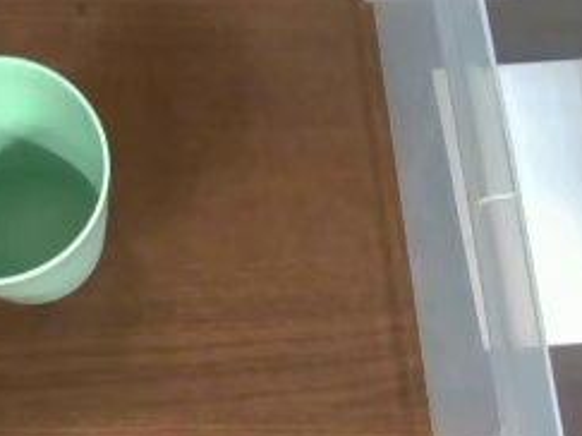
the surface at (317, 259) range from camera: 33.2 centimetres.
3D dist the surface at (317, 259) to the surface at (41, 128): 12.5 centimetres.
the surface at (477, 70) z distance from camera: 21.1 centimetres.
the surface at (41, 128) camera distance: 28.8 centimetres.
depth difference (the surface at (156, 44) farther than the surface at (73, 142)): 6.7 centimetres.
